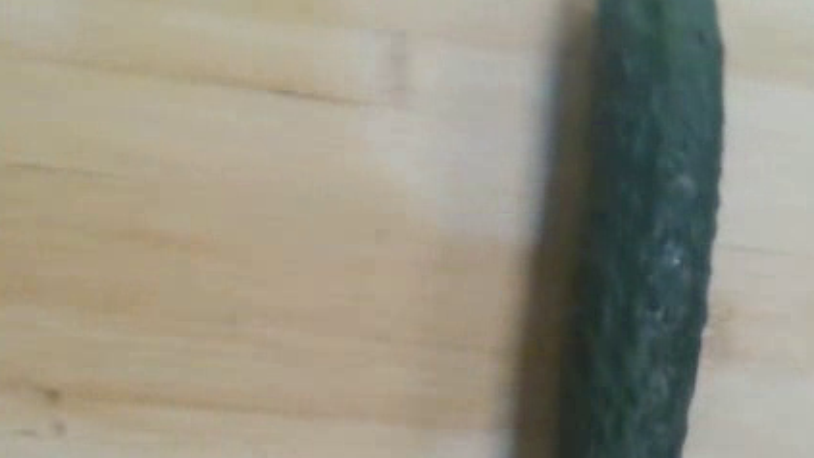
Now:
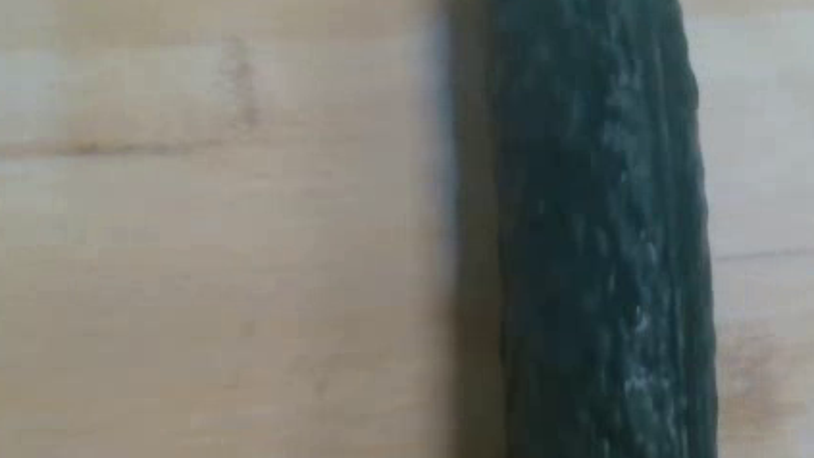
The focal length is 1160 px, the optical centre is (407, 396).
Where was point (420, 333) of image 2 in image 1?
[497, 258]
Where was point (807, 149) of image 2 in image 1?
[783, 182]
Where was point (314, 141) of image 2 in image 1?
[444, 114]
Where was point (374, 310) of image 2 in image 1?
[468, 236]
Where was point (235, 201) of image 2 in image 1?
[384, 144]
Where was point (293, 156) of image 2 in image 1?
[428, 121]
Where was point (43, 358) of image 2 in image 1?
[238, 227]
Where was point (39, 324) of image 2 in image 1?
[238, 203]
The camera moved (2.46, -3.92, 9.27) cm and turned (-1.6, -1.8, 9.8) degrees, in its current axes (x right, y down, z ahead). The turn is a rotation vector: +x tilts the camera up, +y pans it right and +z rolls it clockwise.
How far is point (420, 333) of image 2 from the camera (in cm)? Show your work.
Match in image 1: (497, 258)
Lens distortion: small
Without the rotation = (497, 258) rotated by (1.6, 1.8, -9.8) degrees = (506, 208)
Shift in y = 208 - 333 = -125 px
Pixels from centre = 208 - 396 = -188 px
Depth = (focal length × move down - pixels from centre × move ahead) / shift = (1160 × (-3.92) - (-188) × 9.27) / (-125) = (-4547.2 - (-1742.76)) / (-125) = -2804.44 / (-125) = 22.4 cm
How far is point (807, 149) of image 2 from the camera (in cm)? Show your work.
Match in image 1: (783, 182)
Lens distortion: small
Without the rotation = (783, 182) rotated by (1.6, 1.8, -9.8) degrees = (780, 81)
Shift in y = 81 - 149 = -68 px
Pixels from centre = 81 - 396 = -315 px
Depth = (focal length × move down - pixels from centre × move ahead) / shift = (1160 × (-3.92) - (-315) × 9.27) / (-68) = (-4547.2 - (-2920.05)) / (-68) = -1627.15 / (-68) = 23.9 cm
